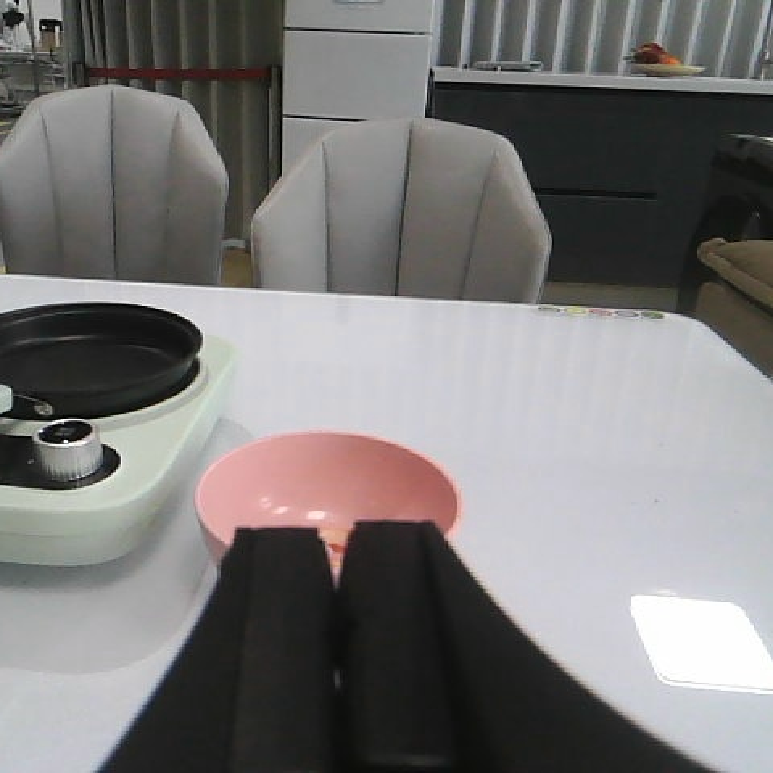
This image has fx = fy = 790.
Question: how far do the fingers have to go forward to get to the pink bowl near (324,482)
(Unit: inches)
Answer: ~11.5 in.

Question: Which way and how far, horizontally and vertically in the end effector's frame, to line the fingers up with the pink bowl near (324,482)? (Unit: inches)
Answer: Left by 0.1 in, down by 5.6 in.

